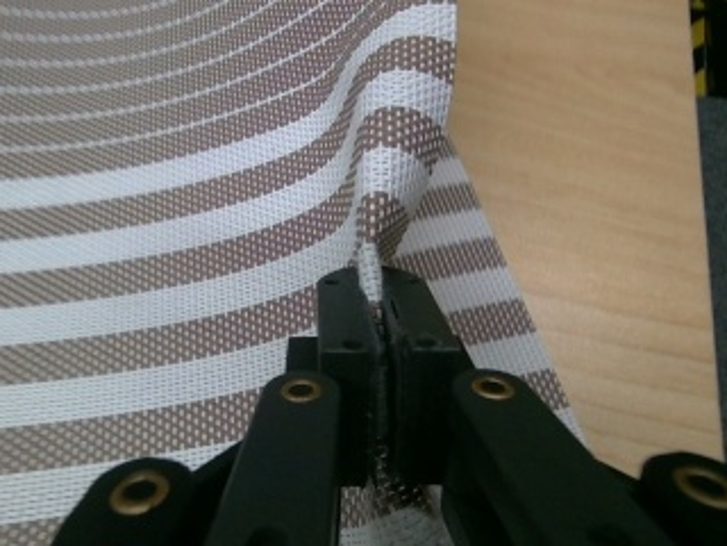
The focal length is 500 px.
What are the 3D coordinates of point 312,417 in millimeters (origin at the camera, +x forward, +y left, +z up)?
(68, 7, -20)

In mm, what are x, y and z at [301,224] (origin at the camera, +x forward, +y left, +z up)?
(169, 22, 17)

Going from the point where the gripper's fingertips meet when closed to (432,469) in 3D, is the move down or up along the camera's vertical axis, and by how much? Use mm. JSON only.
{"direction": "down", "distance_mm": 27}

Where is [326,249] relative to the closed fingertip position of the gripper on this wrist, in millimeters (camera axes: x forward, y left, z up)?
(53, 13, 14)

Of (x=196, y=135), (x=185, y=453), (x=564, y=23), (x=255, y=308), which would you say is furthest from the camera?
(x=564, y=23)

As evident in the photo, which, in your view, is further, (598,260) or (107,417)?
(598,260)

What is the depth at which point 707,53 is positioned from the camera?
1222 millimetres

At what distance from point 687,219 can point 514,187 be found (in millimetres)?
59

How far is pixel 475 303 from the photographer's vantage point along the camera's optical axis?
15.2 cm

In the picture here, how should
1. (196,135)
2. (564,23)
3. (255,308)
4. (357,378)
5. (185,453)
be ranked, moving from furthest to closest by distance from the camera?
(564,23), (196,135), (255,308), (185,453), (357,378)

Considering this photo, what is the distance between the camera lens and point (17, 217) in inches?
6.49

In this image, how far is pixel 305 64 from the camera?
20.2 cm

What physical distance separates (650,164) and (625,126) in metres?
0.019

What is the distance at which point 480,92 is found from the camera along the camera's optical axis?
0.652ft

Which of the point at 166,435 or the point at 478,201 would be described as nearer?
the point at 166,435

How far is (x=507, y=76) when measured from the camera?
20.3cm

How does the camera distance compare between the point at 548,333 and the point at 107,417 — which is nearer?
the point at 107,417

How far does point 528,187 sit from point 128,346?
145 mm

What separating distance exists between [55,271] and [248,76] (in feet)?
0.353

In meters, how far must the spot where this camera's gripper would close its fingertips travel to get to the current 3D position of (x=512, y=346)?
0.054

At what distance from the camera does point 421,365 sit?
0.080 meters

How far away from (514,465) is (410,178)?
0.079 m

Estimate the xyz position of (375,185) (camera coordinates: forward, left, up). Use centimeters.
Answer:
(12.1, -0.3, 2.1)

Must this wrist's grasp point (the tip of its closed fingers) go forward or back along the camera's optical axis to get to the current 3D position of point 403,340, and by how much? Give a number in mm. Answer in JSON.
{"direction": "back", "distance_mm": 28}

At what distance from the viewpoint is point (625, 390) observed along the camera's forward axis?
0.151 m

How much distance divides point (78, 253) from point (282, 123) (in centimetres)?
8.8

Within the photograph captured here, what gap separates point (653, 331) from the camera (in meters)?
0.160
